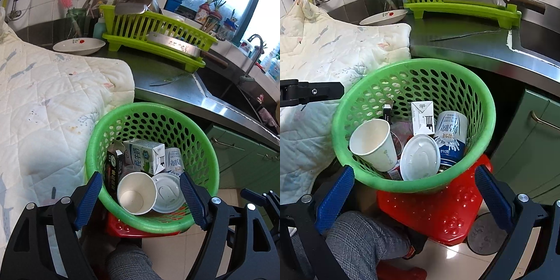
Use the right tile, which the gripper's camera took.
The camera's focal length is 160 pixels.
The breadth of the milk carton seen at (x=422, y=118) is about 4.2 centimeters.
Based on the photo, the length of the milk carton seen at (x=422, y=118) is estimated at 6.1 centimeters.
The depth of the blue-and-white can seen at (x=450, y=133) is 27.4 centimeters.
